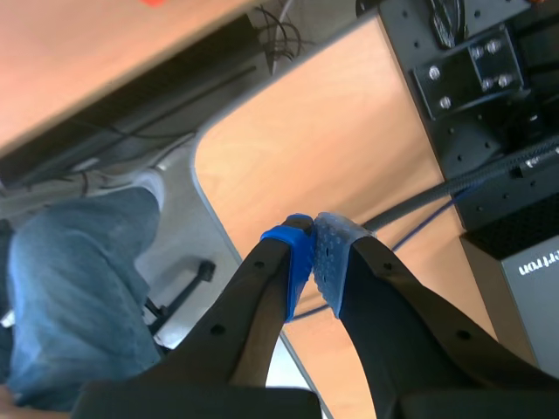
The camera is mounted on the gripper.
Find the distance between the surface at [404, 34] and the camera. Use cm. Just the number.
32.0

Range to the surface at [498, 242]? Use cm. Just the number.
33.5

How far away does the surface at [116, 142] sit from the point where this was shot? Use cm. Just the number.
61.3

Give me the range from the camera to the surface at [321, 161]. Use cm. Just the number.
36.1

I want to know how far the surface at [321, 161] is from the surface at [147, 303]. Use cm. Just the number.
66.6

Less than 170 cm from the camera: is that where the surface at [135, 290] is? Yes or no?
Yes

